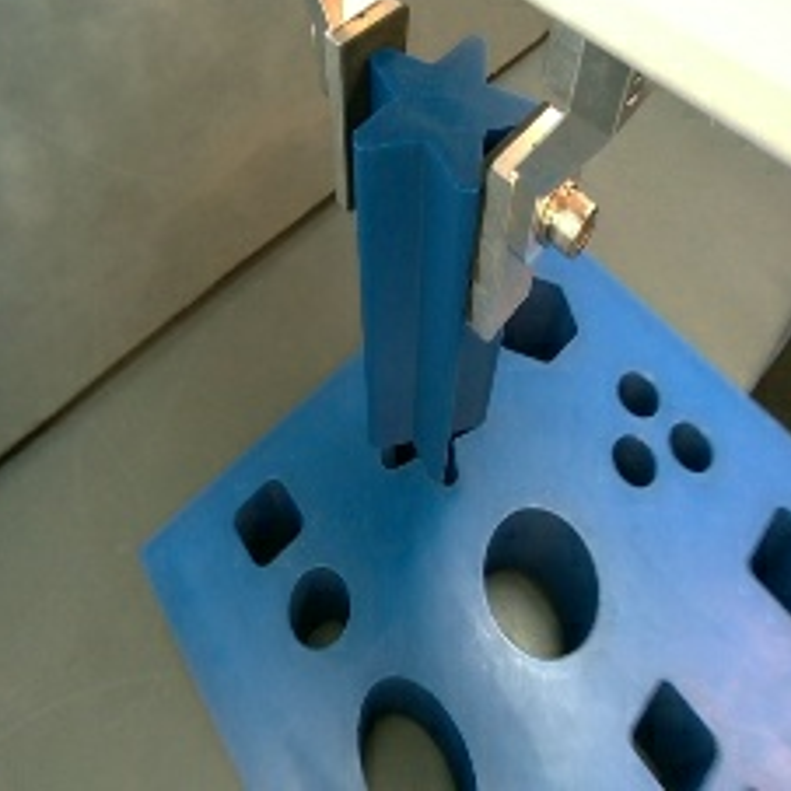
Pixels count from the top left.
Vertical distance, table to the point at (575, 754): 0.051 m.
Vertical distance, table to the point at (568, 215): 0.181 m.
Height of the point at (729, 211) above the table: 0.000 m.
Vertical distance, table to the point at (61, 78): 0.091 m.
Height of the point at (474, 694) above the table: 0.050 m.
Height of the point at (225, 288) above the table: 0.000 m.
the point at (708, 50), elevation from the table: 0.220 m.
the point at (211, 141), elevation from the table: 0.050 m.
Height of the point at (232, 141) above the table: 0.045 m.
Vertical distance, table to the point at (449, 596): 0.050 m.
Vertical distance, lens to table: 0.255 m.
